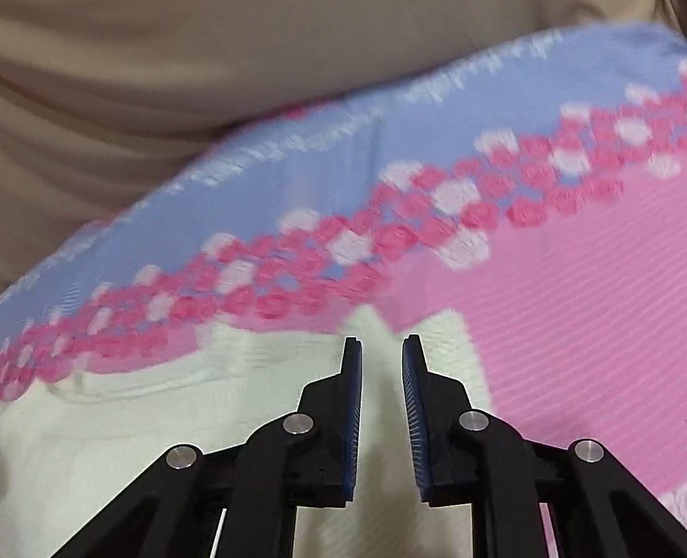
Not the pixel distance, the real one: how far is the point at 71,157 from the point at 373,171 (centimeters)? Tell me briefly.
54 centimeters or so.
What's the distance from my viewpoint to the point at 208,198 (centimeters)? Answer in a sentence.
It's roughly 43 centimeters from the lens.
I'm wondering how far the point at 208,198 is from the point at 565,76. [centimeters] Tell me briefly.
Looks like 44 centimeters.
